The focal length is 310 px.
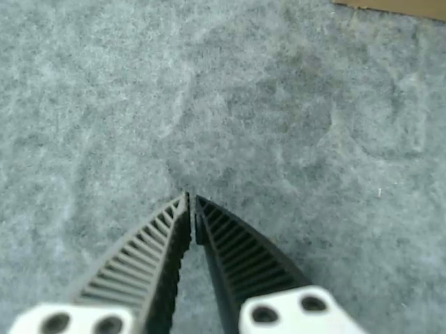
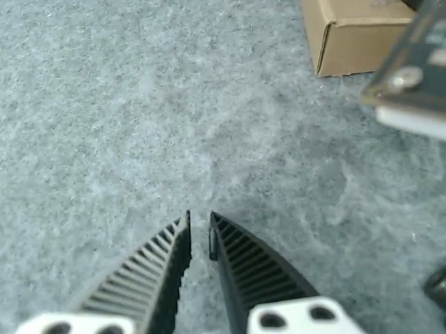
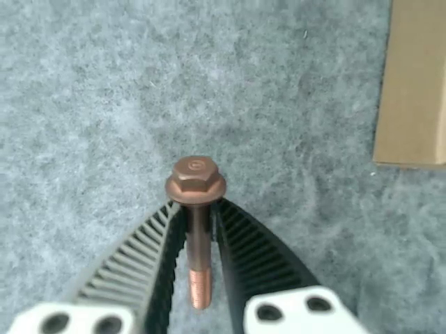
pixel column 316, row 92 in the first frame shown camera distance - 0.15m
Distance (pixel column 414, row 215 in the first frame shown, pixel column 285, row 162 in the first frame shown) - 0.06m
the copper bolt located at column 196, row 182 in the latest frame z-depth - 0.11m
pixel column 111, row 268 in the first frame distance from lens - 0.09m
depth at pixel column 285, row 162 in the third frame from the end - 0.14m
